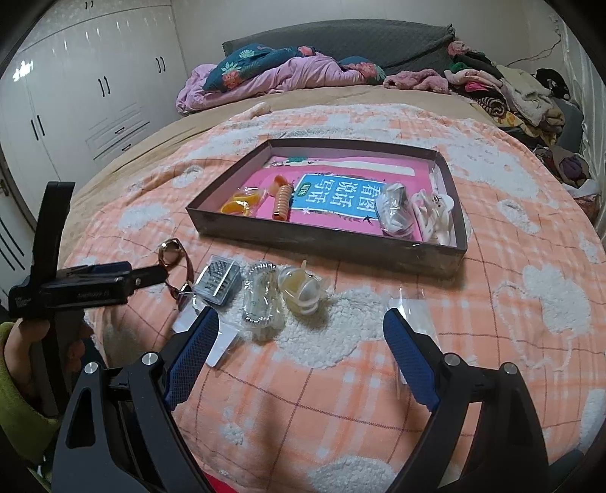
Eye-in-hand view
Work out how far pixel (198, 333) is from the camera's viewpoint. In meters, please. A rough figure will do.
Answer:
0.09 m
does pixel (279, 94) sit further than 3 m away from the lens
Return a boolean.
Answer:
false
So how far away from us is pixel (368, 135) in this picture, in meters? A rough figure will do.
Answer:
0.45 m
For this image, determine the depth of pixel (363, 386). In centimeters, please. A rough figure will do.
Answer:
14 cm
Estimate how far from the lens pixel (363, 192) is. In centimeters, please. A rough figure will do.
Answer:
29 cm
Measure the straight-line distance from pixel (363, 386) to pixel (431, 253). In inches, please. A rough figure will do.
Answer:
5 in
